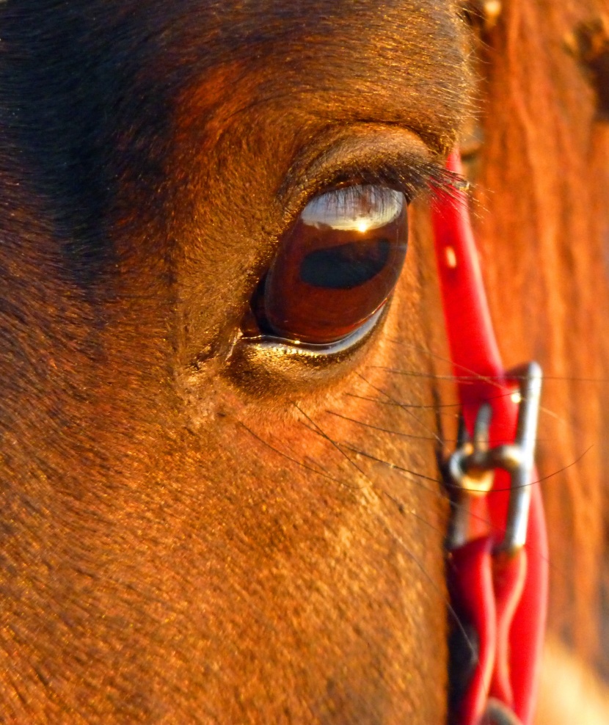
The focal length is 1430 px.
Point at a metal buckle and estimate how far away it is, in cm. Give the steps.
Location: (502, 456)
Opposite edges: (462, 544), (530, 362)
Size in pixels = sqrt((530 - 462)**2 + (544 - 362)**2) = 194 px
Actual size ~ 4.7 cm
Depth = focal length * actual size / size in pixels = 1430 * 4.7 / 194 = 34.6 cm
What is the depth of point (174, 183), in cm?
27.4
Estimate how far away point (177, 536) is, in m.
0.282
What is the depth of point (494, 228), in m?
0.425
